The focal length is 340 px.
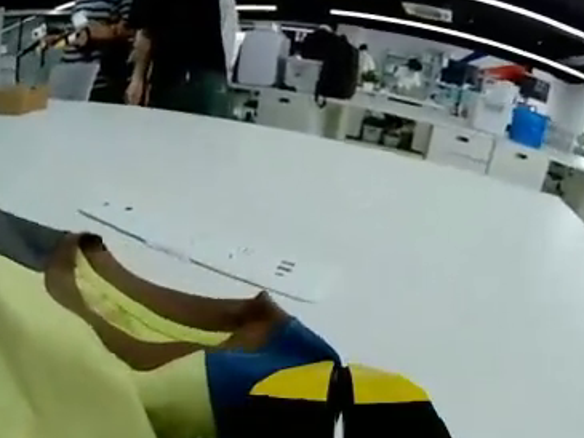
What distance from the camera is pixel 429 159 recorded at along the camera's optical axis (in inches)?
75.90

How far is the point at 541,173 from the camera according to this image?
5.479 ft

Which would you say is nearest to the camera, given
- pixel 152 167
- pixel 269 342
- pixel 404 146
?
pixel 269 342

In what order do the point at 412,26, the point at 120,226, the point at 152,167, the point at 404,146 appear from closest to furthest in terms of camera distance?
the point at 120,226 < the point at 152,167 < the point at 404,146 < the point at 412,26

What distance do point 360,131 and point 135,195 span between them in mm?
4460

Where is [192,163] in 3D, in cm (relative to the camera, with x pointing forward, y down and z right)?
(53.6, -8.9, -16.4)

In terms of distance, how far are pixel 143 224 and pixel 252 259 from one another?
0.428 feet

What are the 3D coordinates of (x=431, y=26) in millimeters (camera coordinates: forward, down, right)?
(4873, -3396, 2357)

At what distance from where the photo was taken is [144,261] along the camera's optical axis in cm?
28.0

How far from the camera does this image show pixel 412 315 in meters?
0.26

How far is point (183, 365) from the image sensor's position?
11.3 cm

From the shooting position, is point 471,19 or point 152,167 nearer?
point 152,167

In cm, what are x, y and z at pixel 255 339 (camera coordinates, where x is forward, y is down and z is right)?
(13.4, 5.0, -1.6)

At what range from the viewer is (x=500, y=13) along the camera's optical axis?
3.87 meters

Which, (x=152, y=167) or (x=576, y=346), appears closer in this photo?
(x=576, y=346)

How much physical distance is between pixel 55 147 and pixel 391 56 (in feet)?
18.98

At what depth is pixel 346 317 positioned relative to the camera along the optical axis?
9.79 inches

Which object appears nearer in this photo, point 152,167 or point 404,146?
point 152,167

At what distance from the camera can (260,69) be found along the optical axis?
2142mm

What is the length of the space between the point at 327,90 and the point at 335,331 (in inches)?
79.83

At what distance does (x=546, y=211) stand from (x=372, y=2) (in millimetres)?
5804

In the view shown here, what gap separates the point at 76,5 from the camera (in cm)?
109.2

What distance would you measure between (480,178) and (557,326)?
1.820 feet
